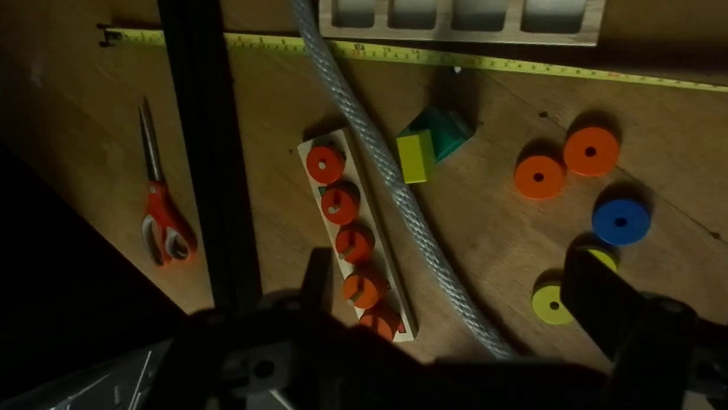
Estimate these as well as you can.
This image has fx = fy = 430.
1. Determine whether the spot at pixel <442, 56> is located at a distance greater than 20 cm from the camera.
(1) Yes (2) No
(1) Yes
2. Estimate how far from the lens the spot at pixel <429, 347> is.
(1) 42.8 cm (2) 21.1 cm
(1) 42.8 cm
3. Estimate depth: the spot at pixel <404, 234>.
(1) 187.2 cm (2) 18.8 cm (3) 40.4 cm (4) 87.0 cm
(3) 40.4 cm
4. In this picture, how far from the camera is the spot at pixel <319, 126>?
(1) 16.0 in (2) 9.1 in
(1) 16.0 in
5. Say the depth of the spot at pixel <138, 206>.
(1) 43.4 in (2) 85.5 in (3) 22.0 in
(3) 22.0 in
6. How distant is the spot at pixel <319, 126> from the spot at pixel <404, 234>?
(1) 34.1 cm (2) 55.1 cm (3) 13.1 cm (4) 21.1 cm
(3) 13.1 cm
